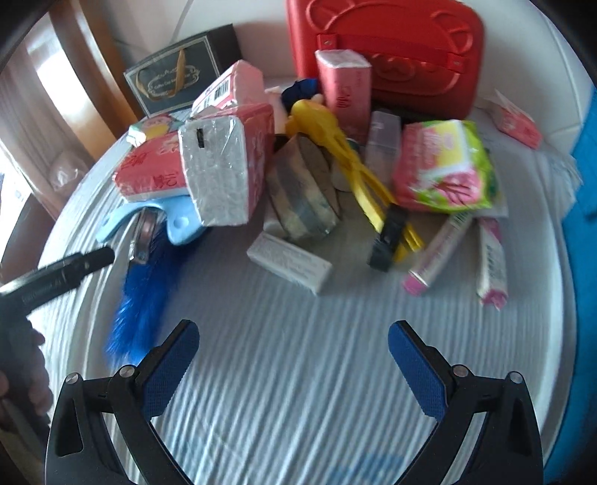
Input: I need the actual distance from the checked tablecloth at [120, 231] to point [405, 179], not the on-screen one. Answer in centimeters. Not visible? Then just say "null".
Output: null
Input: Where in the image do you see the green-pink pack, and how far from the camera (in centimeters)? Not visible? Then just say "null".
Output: [444, 168], 16.6 cm
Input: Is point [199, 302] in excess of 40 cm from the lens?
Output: No.
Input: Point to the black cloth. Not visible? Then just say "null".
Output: null
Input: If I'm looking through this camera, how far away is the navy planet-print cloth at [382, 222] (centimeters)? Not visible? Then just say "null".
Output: null
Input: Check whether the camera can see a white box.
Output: Yes.
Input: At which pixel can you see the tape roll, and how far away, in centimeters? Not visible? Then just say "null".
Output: [302, 194], 17.6 cm
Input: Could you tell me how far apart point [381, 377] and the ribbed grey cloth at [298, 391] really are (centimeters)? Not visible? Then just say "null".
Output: It comes to 6.4 cm.
